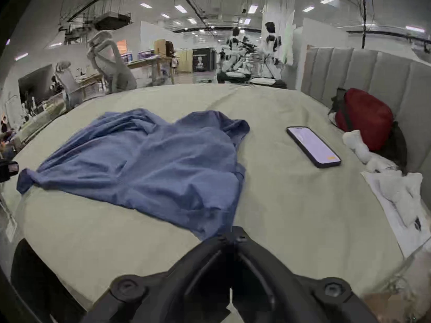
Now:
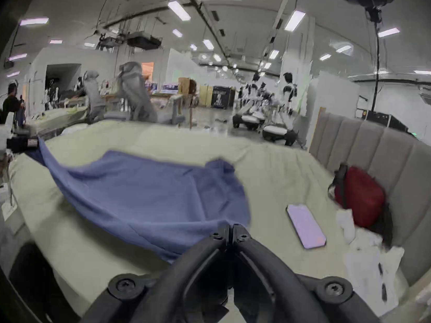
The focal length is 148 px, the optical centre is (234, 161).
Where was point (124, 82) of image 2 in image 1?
[97, 55]
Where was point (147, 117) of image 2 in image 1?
[126, 85]
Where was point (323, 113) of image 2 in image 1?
[311, 50]
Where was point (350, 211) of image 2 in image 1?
[357, 131]
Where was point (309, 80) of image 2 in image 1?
[292, 30]
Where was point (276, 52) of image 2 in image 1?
[255, 7]
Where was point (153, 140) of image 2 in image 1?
[134, 99]
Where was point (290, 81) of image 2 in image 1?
[272, 31]
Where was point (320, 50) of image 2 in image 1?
[302, 2]
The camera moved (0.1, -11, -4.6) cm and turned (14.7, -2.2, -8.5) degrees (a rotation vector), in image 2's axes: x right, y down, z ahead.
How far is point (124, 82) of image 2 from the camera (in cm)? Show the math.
Match in image 1: (97, 55)
Lens distortion: too large to triangulate
Depth ≈ 89.4 cm
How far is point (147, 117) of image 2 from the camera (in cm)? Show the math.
Match in image 1: (126, 85)
Lens distortion: too large to triangulate
Depth ≈ 118.7 cm
